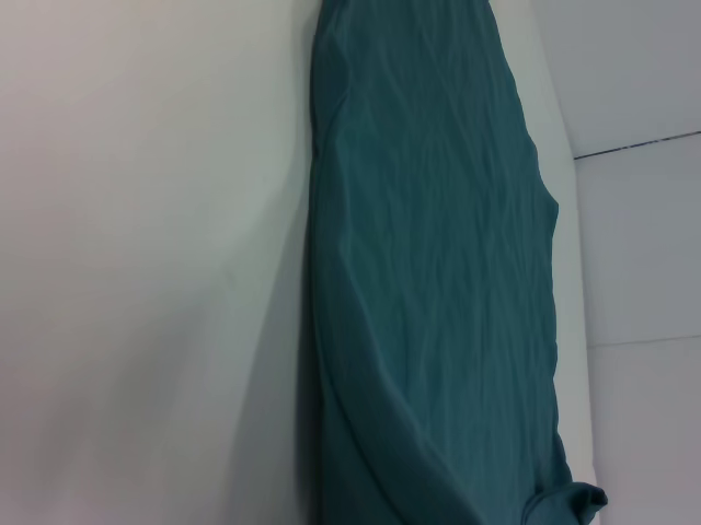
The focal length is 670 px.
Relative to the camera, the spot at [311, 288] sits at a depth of 26.8 cm.
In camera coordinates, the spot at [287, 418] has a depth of 23.8 cm.
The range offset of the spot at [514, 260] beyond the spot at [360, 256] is 30.7 cm.
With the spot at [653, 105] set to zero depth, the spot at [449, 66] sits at -58.1 cm.
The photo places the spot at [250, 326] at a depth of 22.6 cm.
